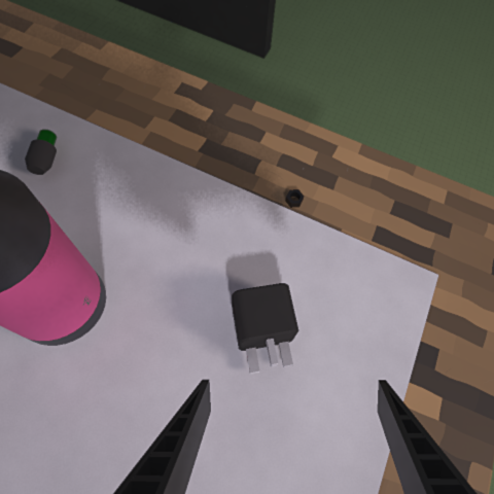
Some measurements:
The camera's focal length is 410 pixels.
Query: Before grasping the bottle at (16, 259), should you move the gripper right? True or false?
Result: False.
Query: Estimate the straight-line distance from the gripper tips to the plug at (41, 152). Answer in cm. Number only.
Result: 26.8
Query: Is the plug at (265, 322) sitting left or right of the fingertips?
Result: left
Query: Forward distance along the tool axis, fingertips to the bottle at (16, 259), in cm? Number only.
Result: 2.8
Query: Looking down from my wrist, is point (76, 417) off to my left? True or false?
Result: True.
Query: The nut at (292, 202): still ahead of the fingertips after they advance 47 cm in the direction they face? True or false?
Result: False.
